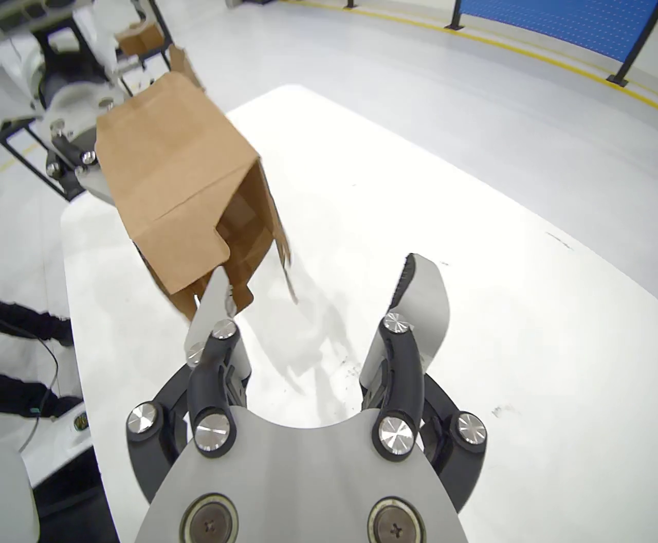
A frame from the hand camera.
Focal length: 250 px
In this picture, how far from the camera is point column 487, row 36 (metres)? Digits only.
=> 1.776
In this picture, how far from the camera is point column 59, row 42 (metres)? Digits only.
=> 0.163
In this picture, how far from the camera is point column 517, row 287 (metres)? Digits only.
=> 0.266
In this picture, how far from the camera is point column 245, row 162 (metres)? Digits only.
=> 0.129
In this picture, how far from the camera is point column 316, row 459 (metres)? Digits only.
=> 0.054
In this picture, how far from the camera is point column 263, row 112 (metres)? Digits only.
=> 0.534
